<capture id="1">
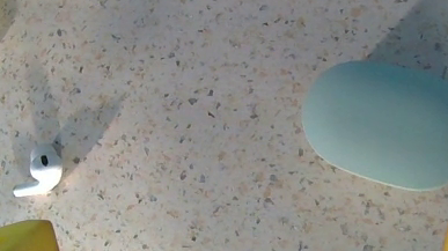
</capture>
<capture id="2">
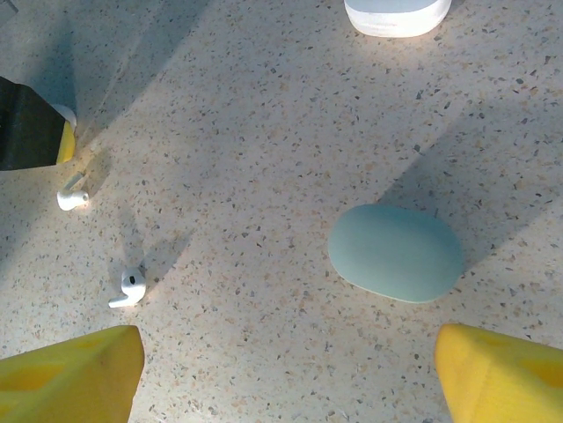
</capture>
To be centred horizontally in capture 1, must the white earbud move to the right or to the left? Right.
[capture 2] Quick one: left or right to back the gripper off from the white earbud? Right.
